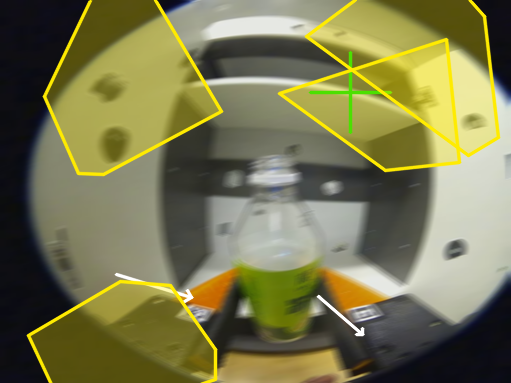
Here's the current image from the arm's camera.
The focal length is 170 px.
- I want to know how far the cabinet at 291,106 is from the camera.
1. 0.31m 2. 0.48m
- 1
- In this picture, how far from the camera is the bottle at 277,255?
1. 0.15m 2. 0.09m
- 2
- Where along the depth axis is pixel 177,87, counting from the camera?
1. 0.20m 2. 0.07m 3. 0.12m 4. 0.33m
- 1
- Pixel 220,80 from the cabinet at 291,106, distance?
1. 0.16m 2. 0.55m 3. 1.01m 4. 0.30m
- 1
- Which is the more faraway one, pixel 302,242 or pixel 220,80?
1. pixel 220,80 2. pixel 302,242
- 1
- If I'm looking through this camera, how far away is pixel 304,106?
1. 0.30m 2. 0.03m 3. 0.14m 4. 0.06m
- 1
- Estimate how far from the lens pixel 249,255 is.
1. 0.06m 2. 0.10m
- 2
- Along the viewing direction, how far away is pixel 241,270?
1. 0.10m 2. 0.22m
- 1
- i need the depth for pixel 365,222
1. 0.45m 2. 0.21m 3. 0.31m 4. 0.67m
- 1
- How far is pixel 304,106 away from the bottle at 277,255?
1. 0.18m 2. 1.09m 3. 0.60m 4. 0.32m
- 4
